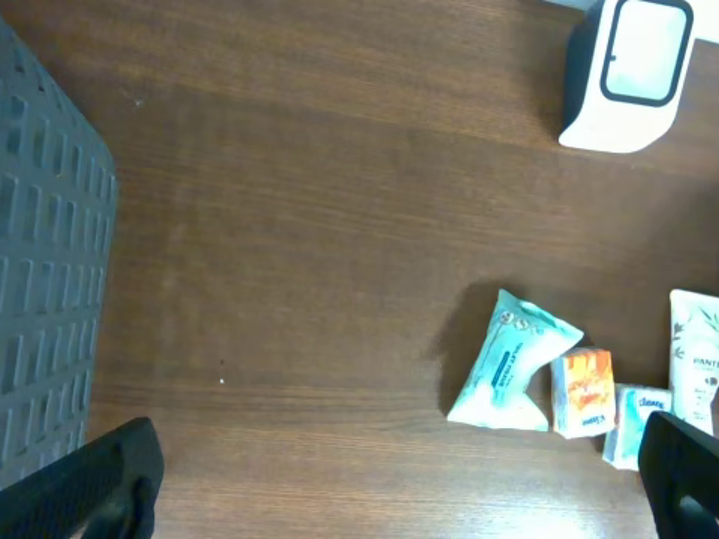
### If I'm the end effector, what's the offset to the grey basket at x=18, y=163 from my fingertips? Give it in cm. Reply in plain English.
The fingertips need to go 17.7 cm to the left, 1.9 cm up and 14.8 cm forward.

